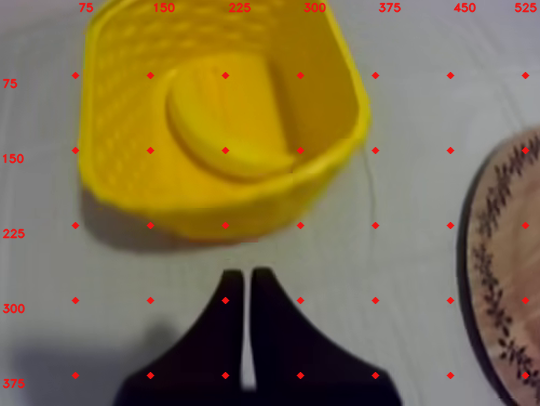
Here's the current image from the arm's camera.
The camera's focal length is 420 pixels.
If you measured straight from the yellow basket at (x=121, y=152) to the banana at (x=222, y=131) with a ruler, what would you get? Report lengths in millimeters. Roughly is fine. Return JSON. {"answer_mm": 100}
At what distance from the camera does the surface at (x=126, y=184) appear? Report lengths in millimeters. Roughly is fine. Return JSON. {"answer_mm": 308}
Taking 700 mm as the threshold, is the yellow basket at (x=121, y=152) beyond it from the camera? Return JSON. {"answer": false}
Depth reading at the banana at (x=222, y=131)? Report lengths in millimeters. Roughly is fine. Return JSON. {"answer_mm": 382}
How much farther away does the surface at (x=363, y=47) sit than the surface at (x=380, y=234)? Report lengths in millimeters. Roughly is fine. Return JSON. {"answer_mm": 97}
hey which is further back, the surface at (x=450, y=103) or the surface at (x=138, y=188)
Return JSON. {"answer": "surface at (x=450, y=103)"}
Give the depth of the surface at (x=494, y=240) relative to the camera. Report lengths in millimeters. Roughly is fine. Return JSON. {"answer_mm": 331}
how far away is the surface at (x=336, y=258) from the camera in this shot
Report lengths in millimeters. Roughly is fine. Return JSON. {"answer_mm": 340}
